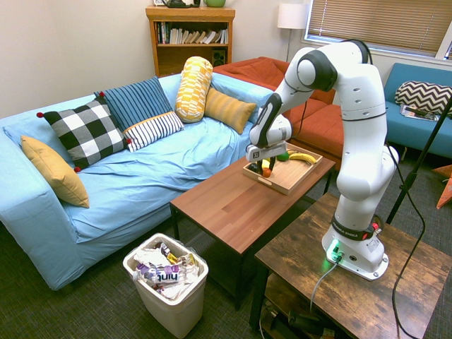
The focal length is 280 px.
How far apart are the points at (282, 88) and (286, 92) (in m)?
0.024
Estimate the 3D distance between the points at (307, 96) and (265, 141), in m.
0.232
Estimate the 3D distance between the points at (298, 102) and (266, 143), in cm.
20.5
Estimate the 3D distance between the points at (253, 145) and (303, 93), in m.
0.388
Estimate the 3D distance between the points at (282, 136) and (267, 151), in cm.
17.9
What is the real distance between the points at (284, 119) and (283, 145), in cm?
20.3
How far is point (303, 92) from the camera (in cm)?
92.2
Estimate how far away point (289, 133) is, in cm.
113.4
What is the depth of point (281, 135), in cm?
111.4
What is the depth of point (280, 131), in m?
1.107
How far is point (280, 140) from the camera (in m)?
1.128
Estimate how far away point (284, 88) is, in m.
0.955
